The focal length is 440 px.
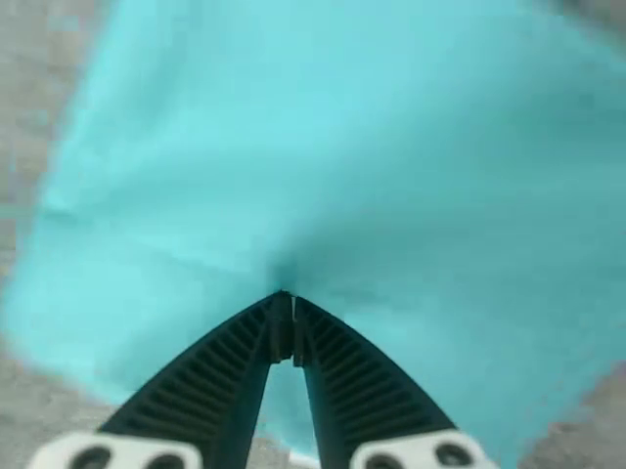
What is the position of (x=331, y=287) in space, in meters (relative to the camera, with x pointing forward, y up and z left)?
(0.155, -0.018, -0.002)

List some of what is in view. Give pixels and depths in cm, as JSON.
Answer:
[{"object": "teal shirt", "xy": [352, 147], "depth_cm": 13.4}]

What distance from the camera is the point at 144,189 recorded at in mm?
141

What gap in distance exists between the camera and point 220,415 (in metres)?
0.085

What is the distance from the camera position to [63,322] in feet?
0.533

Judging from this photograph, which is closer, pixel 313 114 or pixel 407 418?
pixel 407 418

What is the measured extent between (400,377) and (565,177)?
0.086 meters

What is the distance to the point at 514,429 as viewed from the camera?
179 mm

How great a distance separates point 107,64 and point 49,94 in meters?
0.021

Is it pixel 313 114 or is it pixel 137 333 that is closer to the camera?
pixel 313 114

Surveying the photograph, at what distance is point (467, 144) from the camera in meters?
0.134

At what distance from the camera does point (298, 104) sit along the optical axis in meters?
0.129

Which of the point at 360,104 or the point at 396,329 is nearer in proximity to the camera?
the point at 360,104

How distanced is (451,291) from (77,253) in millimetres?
129

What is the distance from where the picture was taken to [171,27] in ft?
0.398

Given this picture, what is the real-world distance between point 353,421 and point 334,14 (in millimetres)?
102

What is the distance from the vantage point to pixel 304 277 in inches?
6.03

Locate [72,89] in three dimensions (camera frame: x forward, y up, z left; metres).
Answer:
(0.129, 0.043, 0.073)
